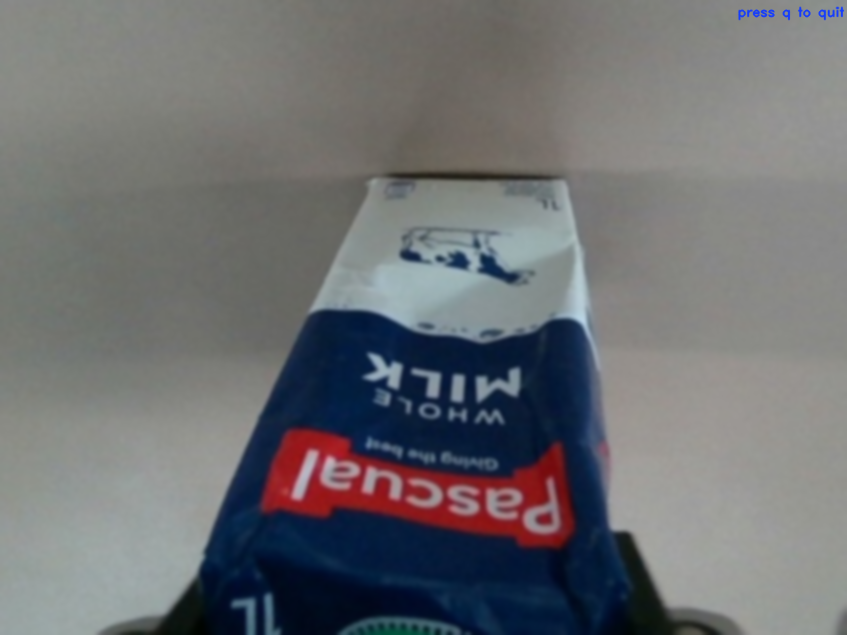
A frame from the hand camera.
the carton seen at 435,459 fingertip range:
36mm.
